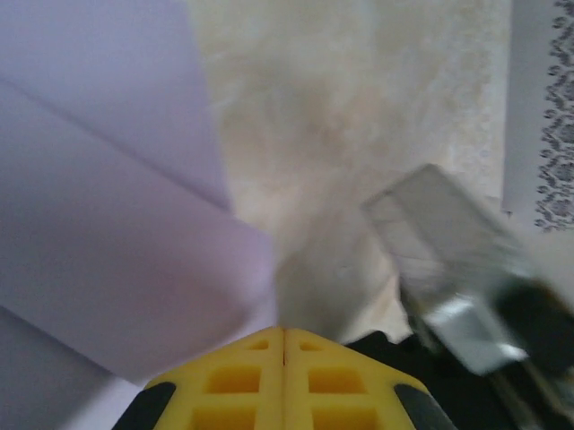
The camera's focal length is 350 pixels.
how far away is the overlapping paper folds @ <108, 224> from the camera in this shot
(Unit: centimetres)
Estimated at 8.4 cm.
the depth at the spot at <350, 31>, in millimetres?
I'd say 156 mm.
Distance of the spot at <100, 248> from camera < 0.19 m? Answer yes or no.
Yes
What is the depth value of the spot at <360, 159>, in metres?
Approximately 0.176 m.
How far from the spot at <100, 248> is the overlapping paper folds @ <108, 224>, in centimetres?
Around 0.6 cm, point to point.
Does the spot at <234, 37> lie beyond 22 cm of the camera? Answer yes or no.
No
